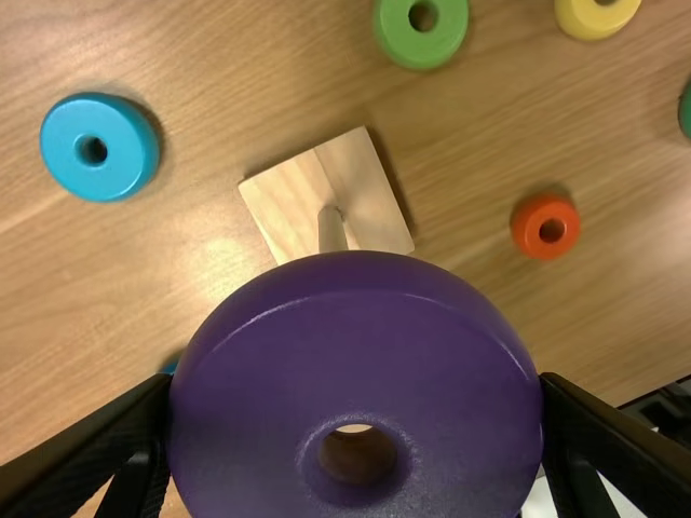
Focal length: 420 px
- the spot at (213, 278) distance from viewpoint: 28.6 centimetres.
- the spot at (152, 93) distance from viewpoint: 24.7 centimetres.
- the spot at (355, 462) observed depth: 8.8 centimetres.
